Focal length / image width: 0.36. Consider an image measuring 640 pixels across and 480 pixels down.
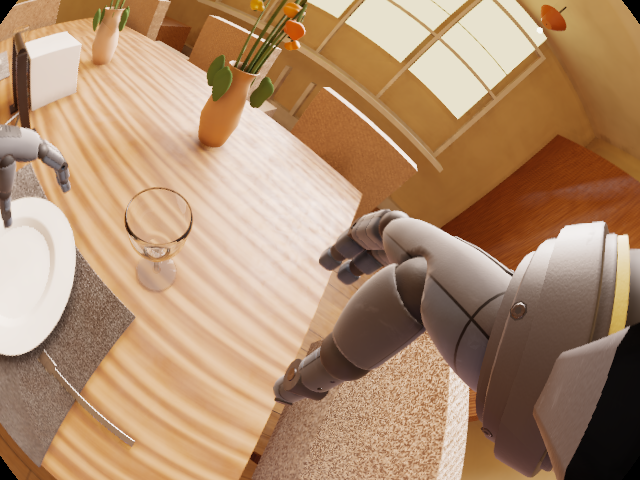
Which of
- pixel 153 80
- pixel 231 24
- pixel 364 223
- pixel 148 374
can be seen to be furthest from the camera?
pixel 231 24

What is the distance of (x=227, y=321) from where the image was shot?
1.151 ft

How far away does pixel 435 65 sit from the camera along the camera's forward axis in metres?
1.59

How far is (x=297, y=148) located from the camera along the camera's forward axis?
799 mm

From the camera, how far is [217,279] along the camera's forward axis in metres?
0.38

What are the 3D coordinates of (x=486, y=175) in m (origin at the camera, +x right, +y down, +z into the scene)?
(1.936, -0.750, 2.150)

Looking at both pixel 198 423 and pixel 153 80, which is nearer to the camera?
pixel 198 423

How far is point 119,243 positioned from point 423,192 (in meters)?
2.84

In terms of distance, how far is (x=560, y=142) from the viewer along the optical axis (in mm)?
1387

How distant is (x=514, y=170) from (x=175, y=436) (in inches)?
127.11

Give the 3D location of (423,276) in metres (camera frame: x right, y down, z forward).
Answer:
(0.032, 0.011, 0.065)

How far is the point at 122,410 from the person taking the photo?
0.17 m

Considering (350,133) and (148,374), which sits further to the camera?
(350,133)

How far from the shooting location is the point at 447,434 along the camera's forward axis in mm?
221

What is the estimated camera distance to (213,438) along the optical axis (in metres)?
0.23

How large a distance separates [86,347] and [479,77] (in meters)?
2.85

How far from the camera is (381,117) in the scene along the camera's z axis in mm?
2227

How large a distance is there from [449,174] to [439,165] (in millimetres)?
488

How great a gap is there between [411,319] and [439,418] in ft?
1.14

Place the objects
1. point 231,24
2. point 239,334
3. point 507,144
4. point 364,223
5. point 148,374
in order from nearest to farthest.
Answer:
point 364,223, point 148,374, point 239,334, point 231,24, point 507,144

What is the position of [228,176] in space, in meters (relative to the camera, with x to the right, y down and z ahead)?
(-0.224, -0.156, 0.526)

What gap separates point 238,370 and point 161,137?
556mm

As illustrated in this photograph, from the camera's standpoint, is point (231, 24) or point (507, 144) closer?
point (231, 24)
